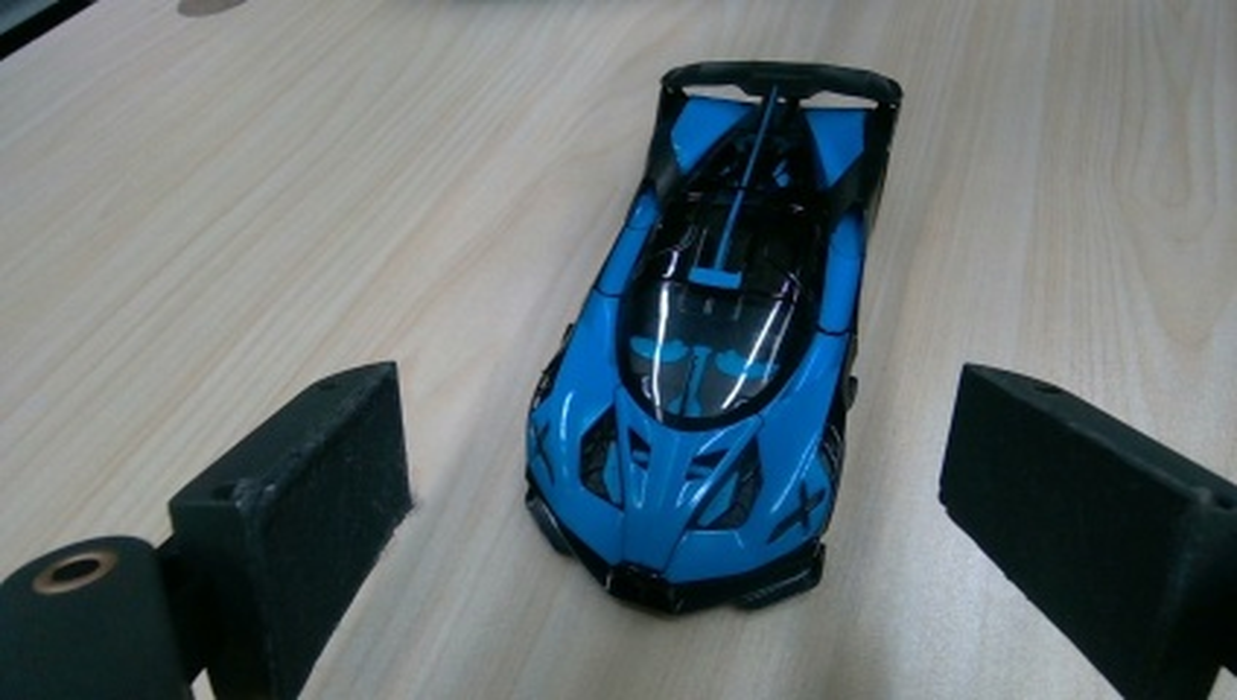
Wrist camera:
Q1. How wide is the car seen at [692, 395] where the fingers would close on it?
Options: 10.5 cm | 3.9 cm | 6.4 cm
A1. 6.4 cm

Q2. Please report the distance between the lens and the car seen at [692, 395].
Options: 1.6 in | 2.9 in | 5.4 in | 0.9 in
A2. 5.4 in

